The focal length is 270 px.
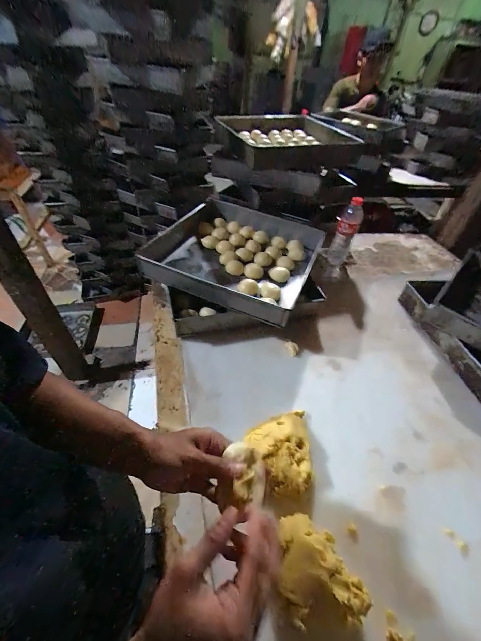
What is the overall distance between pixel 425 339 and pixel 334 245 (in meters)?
0.446

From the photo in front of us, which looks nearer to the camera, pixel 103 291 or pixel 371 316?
pixel 371 316

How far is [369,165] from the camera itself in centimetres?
178.9

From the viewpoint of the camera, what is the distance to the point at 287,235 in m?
0.887

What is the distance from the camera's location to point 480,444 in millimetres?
552

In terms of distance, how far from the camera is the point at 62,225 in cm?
175.9

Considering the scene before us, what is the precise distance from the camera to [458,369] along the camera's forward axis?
0.667 m

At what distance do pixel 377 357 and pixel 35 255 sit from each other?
2.770m

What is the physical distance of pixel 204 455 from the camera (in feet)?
1.012

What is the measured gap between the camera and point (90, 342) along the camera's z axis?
1.835 meters

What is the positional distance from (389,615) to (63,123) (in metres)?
1.902

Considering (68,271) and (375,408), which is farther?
(68,271)

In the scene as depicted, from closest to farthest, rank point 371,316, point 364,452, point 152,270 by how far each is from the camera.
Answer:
1. point 364,452
2. point 152,270
3. point 371,316

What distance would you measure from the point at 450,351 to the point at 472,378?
0.080 m

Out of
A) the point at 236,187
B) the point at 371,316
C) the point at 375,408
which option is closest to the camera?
the point at 375,408

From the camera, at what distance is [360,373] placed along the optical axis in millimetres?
660

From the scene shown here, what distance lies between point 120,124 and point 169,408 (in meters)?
1.311

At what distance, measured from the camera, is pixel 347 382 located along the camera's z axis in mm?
639

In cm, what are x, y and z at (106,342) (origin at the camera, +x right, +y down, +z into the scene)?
(-91.8, 15.0, 185.0)

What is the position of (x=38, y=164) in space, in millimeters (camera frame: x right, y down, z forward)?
(-1137, -876, 1519)

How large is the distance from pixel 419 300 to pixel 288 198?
1.969 ft

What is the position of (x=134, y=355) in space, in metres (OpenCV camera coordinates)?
(-0.709, 0.236, 1.812)

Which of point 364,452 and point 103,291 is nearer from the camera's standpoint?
point 364,452
